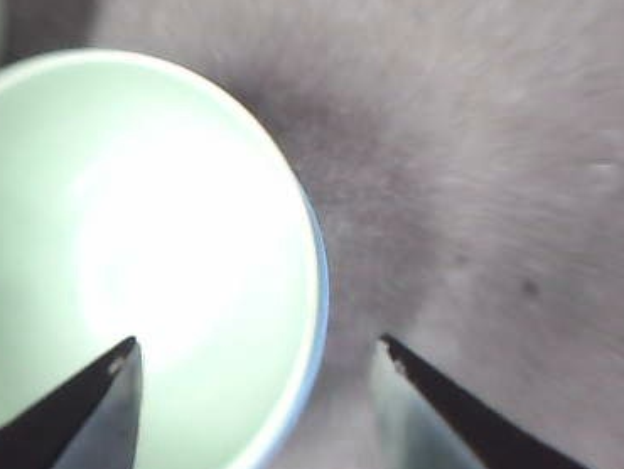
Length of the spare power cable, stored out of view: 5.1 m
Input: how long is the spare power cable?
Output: 5.1 m
Input: What's the z-distance of the point at (604,95) from the camera, in cm?
Output: about 26.7 cm
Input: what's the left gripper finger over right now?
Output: the pale green bowl
Input: distance from the point at (604,95) to the point located at (86,264), in cm?
Output: about 18.9 cm
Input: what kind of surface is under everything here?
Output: mottled grey-brown surface
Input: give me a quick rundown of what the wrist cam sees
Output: A round, pale green bowl with a bluish outer side fills much of the left of the view, with a bright glare inside it. Two dark-edged gripper fingers come in from the bottom, one over the bowl and one to the right of it. The rest is a blurry grey-brown surface with a few dark spots.
Input: Distance from camera to the point at (537,34): does it exceed 40 cm? (yes/no)
Output: no
